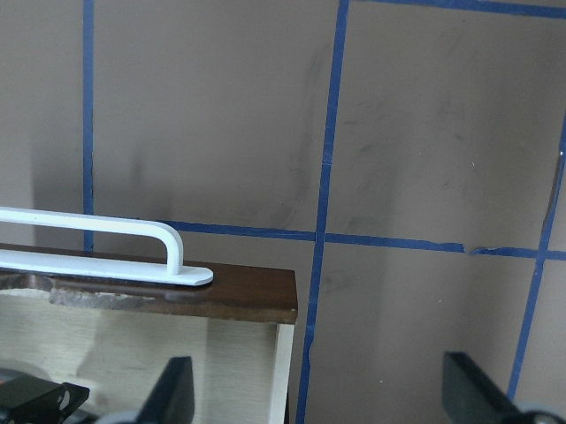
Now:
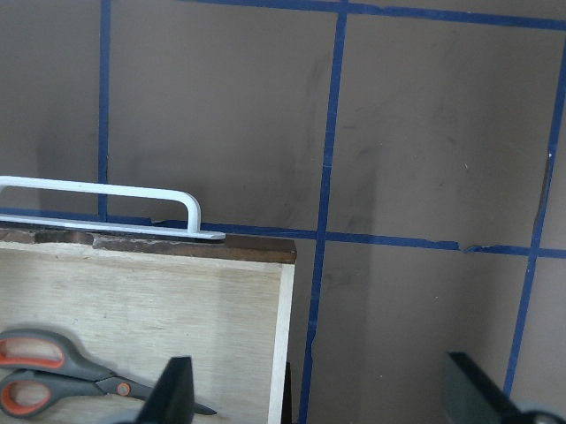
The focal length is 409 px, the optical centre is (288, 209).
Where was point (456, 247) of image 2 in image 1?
[461, 249]
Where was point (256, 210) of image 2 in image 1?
[251, 210]
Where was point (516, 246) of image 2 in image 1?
[523, 248]
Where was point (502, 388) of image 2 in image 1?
[505, 391]
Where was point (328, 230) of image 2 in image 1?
[327, 231]
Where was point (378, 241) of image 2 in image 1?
[379, 243]
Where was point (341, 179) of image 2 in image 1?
[342, 178]
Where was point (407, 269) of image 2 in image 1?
[409, 272]
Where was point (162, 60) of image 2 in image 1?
[150, 50]
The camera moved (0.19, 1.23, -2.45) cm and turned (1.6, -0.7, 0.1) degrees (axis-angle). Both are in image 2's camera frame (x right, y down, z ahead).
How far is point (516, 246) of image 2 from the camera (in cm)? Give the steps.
In image 1: (523, 248)
Lens distortion: small
With the camera's turn undone = (523, 248) rotated by (-1.6, 0.7, -0.1) degrees = (531, 259)
Shift in x = 531 - 516 = 15 px
Pixels from centre = 531 - 288 = 243 px
Depth = (focal length * move right - pixels from centre * move ahead) / shift = (409 * 0.19 - 243 * (-2.45)) / 15 = (77.71 - (-595.35)) / 15 = 673.06 / 15 = 44.9 cm
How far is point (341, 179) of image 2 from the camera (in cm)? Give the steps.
In image 1: (342, 178)
Lens distortion: small
With the camera's turn undone = (342, 178) rotated by (-1.6, 0.7, -0.1) degrees = (347, 189)
Shift in y = 189 - 179 = 10 px
Pixels from centre = 189 - 209 = -20 px
Depth = (focal length * move down - pixels from centre * move ahead) / shift = (409 * 1.23 - (-20) * (-2.45)) / 10 = (503.07 - 49) / 10 = 454.07 / 10 = 45.4 cm
